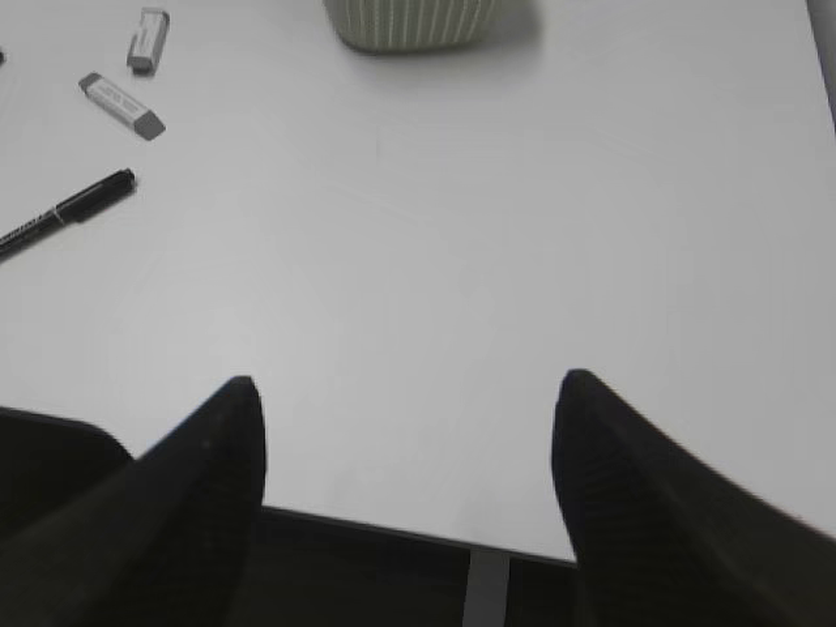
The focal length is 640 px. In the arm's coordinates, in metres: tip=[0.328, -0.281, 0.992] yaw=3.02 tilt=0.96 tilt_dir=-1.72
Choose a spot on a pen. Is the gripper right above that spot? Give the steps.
Pen: pixel (82, 205)
Where the gripper would land: (387, 584)
Offset right in the image ~ -0.182 m
Offset up in the image ~ 0.200 m
Image right, in the arm's axes = (cos(yaw), sin(yaw)) = (cos(3.02), sin(3.02)) = (-0.993, 0.121)
Image up, in the arm's axes = (-sin(yaw), cos(yaw)) = (-0.121, -0.993)
Move = offset right * image right + offset up * image up = -0.182 * (-0.993, 0.121) + 0.200 * (-0.121, -0.993) = (0.157, -0.221) m
Target = tip + move = (0.328, -0.281) + (0.157, -0.221) = (0.485, -0.502) m
Length of the move = sqrt(0.157**2 + (-0.221)**2) = 0.271 m
Lined up (within 0.02 m)? 0.271 >= 0.02, so no
